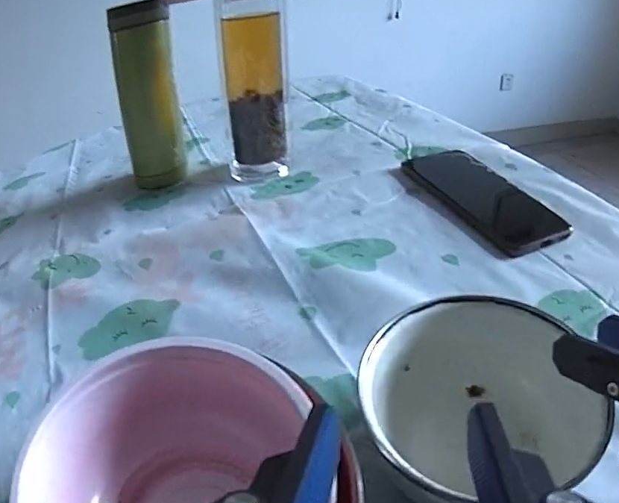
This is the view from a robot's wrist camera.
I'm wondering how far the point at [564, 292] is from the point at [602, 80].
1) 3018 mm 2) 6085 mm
1
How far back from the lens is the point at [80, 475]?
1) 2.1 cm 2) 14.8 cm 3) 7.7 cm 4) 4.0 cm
2
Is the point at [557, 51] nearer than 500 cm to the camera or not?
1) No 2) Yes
2
